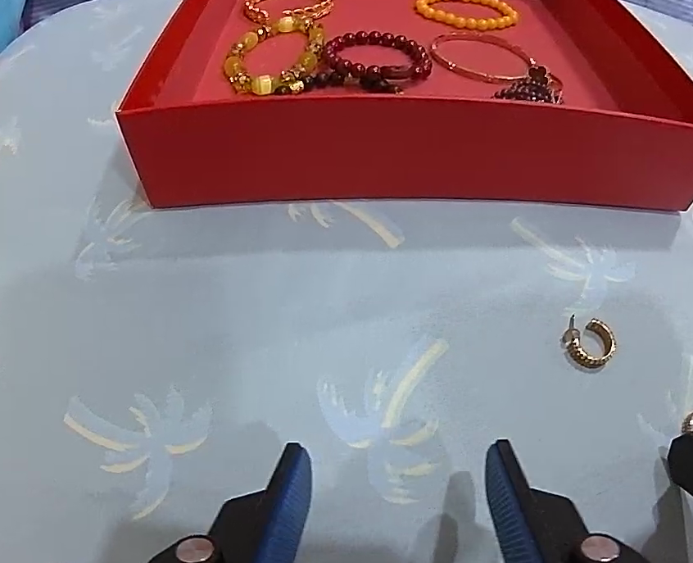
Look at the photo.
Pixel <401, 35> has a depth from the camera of 28.3 cm.
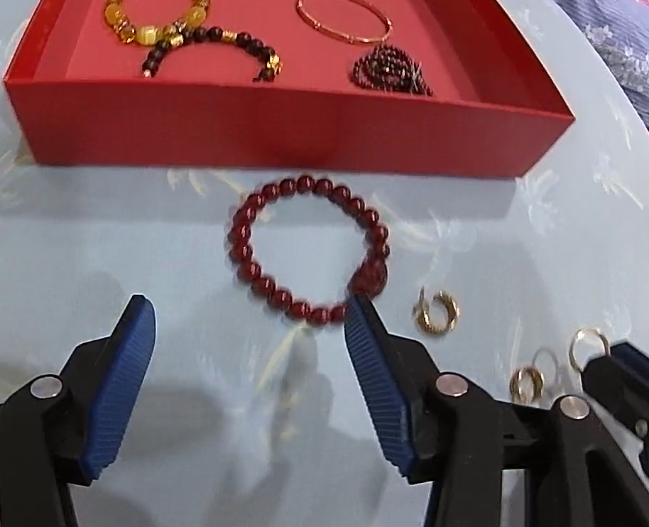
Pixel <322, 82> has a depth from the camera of 21.2 cm.
